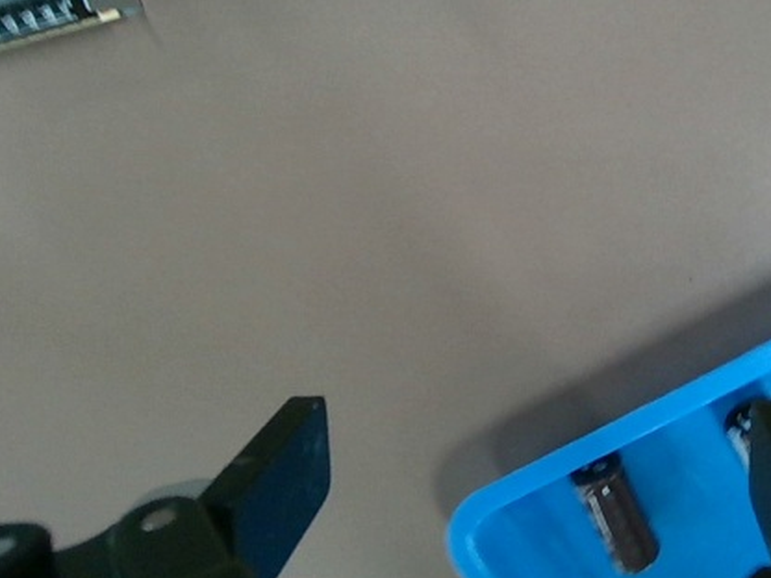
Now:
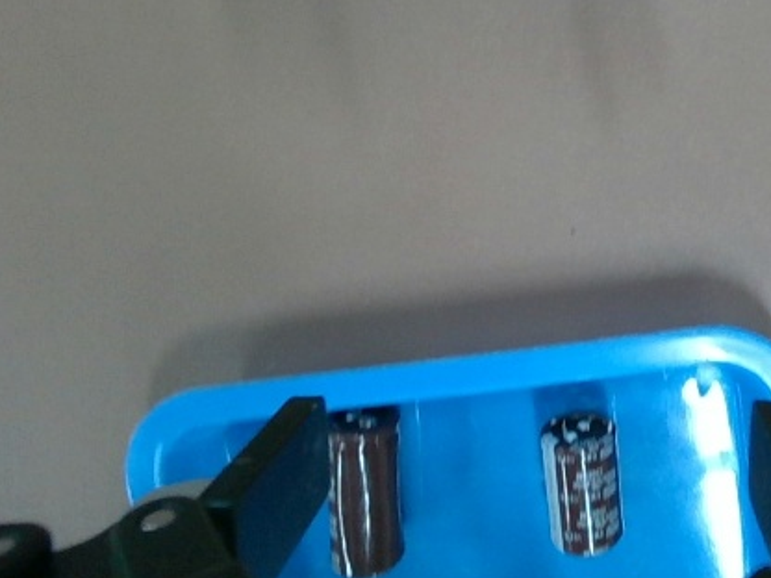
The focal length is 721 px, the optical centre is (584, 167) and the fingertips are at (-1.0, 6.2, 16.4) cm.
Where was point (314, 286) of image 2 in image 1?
[521, 386]
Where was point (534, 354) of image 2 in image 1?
[701, 381]
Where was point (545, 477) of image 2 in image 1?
[742, 461]
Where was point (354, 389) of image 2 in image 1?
[586, 452]
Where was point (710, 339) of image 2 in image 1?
out of view
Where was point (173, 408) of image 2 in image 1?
[465, 511]
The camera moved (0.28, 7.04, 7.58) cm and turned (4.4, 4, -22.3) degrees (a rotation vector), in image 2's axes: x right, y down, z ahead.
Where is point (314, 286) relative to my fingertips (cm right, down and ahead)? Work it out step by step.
In image 1: (521, 386)
Lens distortion: small
With the camera's turn undone = (521, 386) rotated by (-4.4, -4, 22.3) degrees = (376, 398)
Disparity in y = 398 - 286 = 112 px
Pixels from centre = 398 - 167 = 231 px
Depth = (focal length * move down - pixels from centre * move ahead) / disparity = (721 * 7.04 - 231 * 7.58) / 112 = (5075.84 - 1750.98) / 112 = 3324.86 / 112 = 29.7 cm
Right of the camera = (x - centre x) * depth / focal length = (314 - 584) * 29.7 / 721 = -11.1 cm
Down from the camera = (y - centre y) * depth / focal length = (286 - 167) * 29.7 / 721 = 4.9 cm
From the fingertips = (right, down, depth) - fingertips = (-11.1, 4.9, 29.7) - (-1.0, 6.2, 16.4) = (-10.1, -1.3, 13.3) cm
Between the fingers? no
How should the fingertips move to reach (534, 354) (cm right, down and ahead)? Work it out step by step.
In image 1: (701, 381)
Lens distortion: small
With the camera's turn undone = (701, 381) rotated by (-4.4, -4, 22.3) degrees = (551, 460)
Disparity in y = 460 - 354 = 106 px
Pixels from centre = 460 - 167 = 293 px
Depth = (focal length * move down - pixels from centre * move ahead) / disparity = (721 * 7.04 - 293 * 7.58) / 106 = (5075.84 - 2220.94) / 106 = 2854.9 / 106 = 26.9 cm
Right of the camera = (x - centre x) * depth / focal length = (534 - 584) * 26.9 / 721 = -1.9 cm
Down from the camera = (y - centre y) * depth / focal length = (354 - 167) * 26.9 / 721 = 7.0 cm
From the fingertips = (right, down, depth) - fingertips = (-1.9, 7.0, 26.9) - (-1.0, 6.2, 16.4) = (-0.9, 0.8, 10.5) cm
Between the fingers? no
